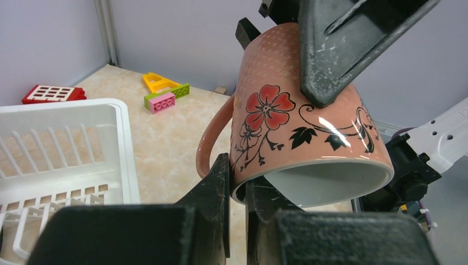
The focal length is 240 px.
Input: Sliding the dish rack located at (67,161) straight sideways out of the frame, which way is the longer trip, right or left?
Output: right
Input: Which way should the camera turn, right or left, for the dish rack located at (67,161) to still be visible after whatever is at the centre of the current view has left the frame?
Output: left
